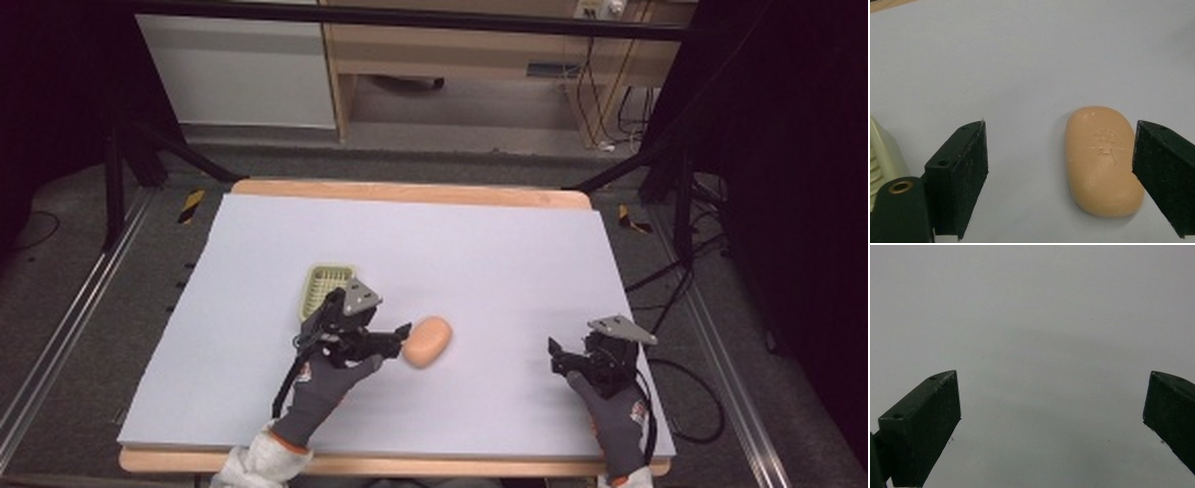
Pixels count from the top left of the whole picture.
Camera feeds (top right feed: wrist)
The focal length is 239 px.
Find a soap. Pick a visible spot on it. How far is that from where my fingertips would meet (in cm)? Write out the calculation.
Where the fingertips would meet: pixel (1056, 136), depth ≈ 11.2 cm
Soap: pixel (1102, 158), depth ≈ 16.8 cm
Forward = object depth − fingertip depth = 16.8 − 11.2 = 5.6 cm
Right of the fingertips ≈ 3.7 cm
Down from the fingertips ≈ 1.9 cm
Straight-line distance = √(forward² + right² + down²) = √(5.6² + 3.7² + 1.9²) = 7.0 cm
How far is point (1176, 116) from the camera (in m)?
0.224
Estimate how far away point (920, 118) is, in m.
0.215
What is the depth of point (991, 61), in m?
0.263
